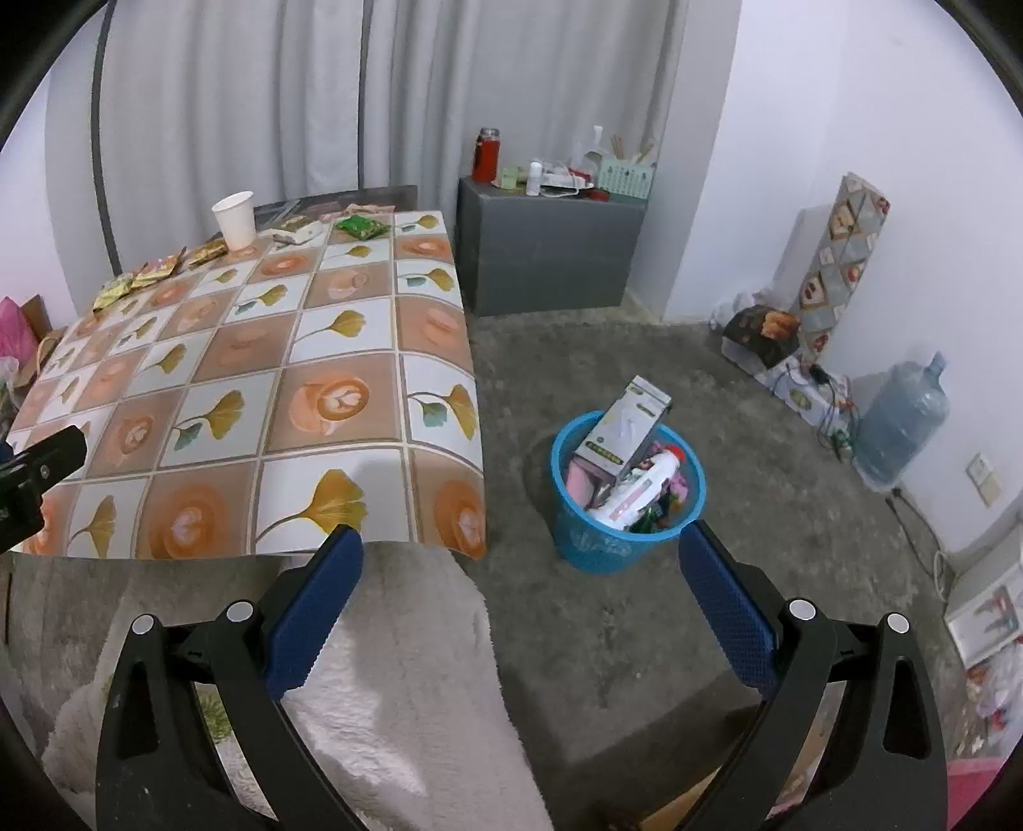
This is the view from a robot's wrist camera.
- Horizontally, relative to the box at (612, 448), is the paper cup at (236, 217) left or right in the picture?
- Left
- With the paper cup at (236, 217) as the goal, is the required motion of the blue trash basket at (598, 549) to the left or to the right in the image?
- Left
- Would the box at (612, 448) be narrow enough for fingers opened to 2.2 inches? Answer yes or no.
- No
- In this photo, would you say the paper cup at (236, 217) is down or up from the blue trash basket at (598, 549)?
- Up
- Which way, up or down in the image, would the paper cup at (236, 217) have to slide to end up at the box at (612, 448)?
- Down
